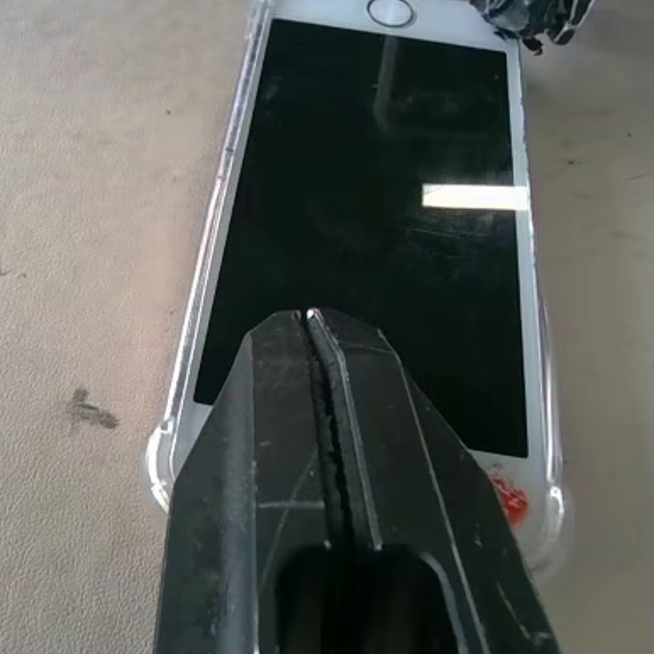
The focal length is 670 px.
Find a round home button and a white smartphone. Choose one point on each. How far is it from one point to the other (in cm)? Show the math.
Round home button: pixel (390, 12), depth ≈ 15.5 cm
White smartphone: pixel (371, 190), depth ≈ 13.0 cm
Difference across the image ≈ 4.6 cm
Depth difference = 15.5 − 13.0 = 2.5 cm
Straight-line distance = √(difference across the image² + depth difference²) = √(4.6² + 2.5²) = 5.2 cm
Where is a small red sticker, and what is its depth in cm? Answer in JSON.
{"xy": [519, 504], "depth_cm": 10.1}
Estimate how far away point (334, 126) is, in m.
0.138
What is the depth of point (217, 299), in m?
0.114
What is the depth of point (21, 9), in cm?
15.1
